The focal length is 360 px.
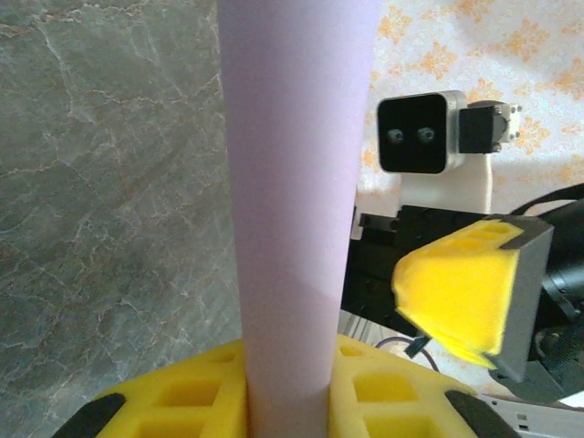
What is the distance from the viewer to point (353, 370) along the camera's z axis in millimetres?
70

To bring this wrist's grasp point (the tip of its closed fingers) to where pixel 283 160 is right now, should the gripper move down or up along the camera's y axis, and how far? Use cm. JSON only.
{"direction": "up", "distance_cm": 4.3}

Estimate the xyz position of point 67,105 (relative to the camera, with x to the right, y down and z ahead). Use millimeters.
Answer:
(-107, -55, 172)

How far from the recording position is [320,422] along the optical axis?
2.76 inches

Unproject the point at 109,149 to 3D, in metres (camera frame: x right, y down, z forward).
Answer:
(-0.096, -0.038, 0.192)

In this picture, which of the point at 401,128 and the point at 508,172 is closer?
the point at 401,128

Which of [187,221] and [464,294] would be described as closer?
[464,294]

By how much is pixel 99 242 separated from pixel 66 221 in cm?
2.1

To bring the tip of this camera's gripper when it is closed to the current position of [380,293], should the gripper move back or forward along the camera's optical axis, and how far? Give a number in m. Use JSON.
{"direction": "forward", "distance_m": 0.106}

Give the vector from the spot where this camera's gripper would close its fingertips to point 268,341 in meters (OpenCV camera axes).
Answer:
(-0.005, -0.013, -0.030)

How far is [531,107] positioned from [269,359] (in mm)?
651

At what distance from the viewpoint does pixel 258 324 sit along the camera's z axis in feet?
0.21

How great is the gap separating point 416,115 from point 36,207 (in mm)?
188

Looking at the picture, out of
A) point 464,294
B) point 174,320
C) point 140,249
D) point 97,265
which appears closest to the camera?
point 464,294

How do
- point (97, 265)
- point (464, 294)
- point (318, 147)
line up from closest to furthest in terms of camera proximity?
point (318, 147) < point (464, 294) < point (97, 265)

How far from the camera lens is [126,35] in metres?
0.21

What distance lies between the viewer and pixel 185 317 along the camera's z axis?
23.7cm

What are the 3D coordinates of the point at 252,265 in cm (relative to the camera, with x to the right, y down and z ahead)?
(-0.6, 0.8, 6.1)

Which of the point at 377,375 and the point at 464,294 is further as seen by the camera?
the point at 464,294

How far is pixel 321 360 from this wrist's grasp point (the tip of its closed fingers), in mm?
30

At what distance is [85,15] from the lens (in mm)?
184

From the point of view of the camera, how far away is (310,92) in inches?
1.89

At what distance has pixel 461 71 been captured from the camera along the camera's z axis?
0.58 meters

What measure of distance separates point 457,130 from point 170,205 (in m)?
0.17

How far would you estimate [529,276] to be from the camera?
0.365 feet

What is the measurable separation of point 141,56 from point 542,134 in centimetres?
59.5

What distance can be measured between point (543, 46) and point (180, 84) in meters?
0.56
